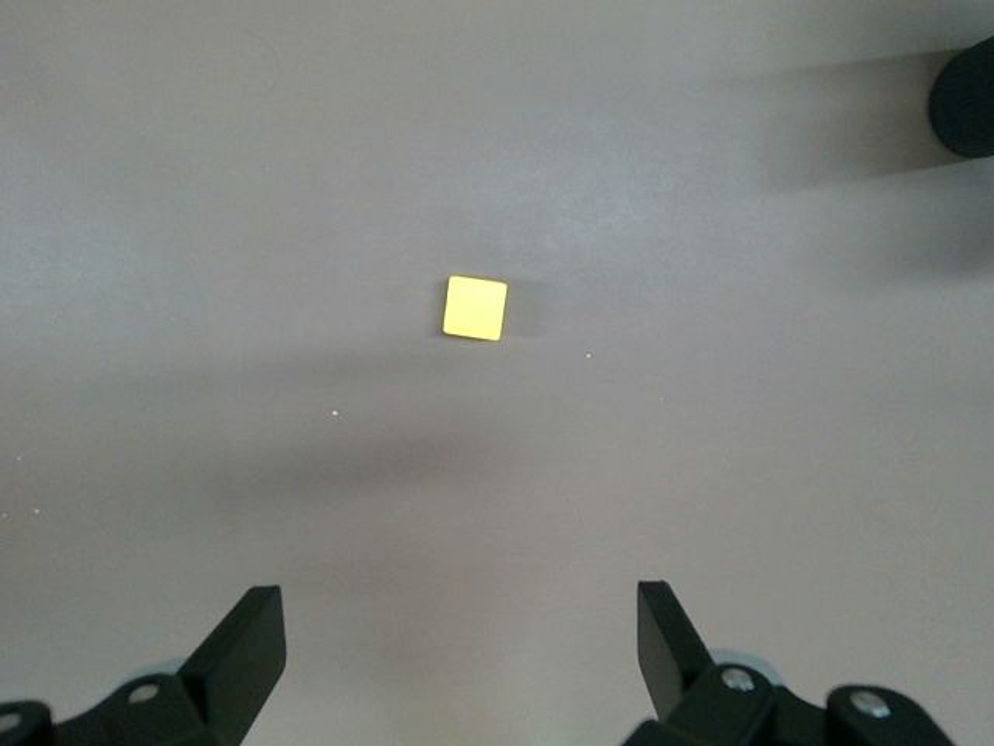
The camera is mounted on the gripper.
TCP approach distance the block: 36.0 cm
